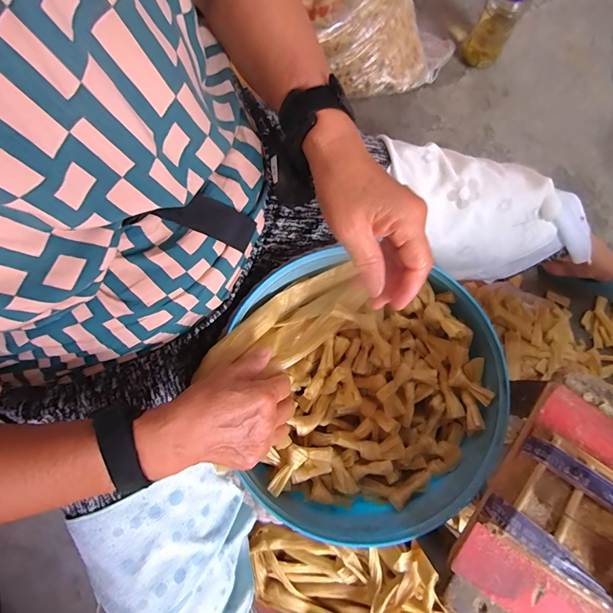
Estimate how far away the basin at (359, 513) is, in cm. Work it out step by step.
Opposite edges: (340, 246), (340, 545)
True size ≈ 33.3 cm
Size in pixels = 545 - 246 = 299 px
Focal length ≈ 370 px
Distance = focal length · true size / size in pixels = 370 · 33.3 / 299 = 41.2 cm
